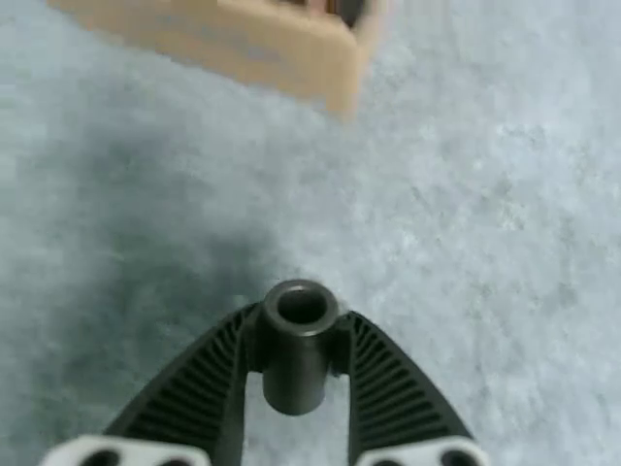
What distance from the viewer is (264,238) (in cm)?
18.5

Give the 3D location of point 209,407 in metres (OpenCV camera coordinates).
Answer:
(-0.022, 0.034, 0.085)

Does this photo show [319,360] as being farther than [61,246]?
No

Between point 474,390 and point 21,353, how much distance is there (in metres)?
0.18

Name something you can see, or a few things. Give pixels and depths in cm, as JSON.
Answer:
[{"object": "grey tabletop", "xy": [485, 194], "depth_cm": 18.4}, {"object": "dark cylindrical sleeve", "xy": [298, 360], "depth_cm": 11.1}]

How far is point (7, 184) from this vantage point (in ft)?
0.65

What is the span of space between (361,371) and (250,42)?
0.460 feet

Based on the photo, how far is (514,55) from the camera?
0.20 meters

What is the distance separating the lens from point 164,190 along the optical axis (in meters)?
0.19

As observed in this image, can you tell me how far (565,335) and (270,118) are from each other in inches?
5.97

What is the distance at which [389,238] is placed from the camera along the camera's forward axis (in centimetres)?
18.2

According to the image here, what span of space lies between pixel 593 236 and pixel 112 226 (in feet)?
0.66

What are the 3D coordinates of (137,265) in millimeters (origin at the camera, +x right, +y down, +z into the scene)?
(-78, 14, 185)

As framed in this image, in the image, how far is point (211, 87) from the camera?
0.675ft

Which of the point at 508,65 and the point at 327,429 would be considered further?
the point at 508,65

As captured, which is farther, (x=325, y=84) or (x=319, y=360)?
(x=325, y=84)

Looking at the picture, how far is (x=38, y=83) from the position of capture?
0.21 m

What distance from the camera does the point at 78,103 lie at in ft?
0.68
